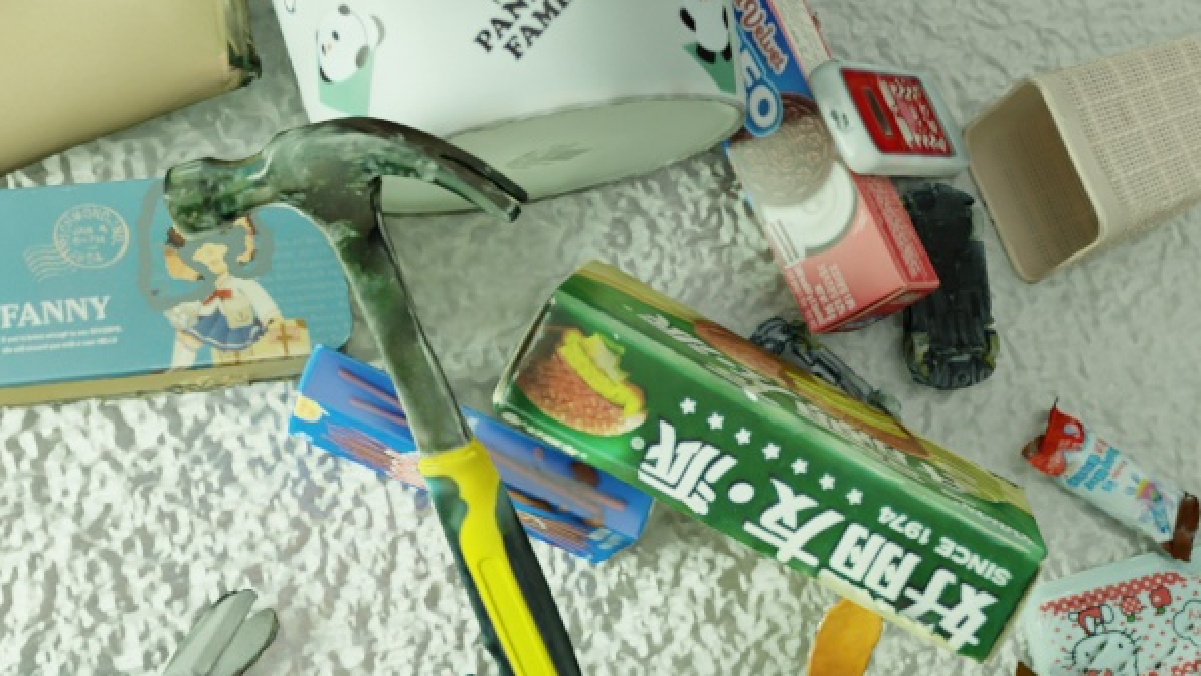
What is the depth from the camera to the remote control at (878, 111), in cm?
90.0
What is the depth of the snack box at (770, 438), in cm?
81.9
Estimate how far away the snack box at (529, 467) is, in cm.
81.2
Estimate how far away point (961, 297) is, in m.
0.915
